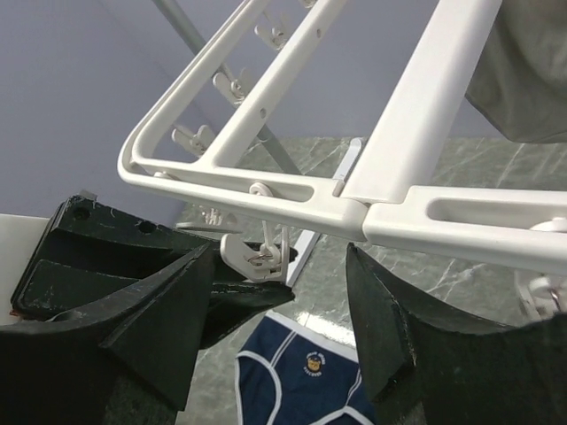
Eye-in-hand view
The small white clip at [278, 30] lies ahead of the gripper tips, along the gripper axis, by 8.9 in.
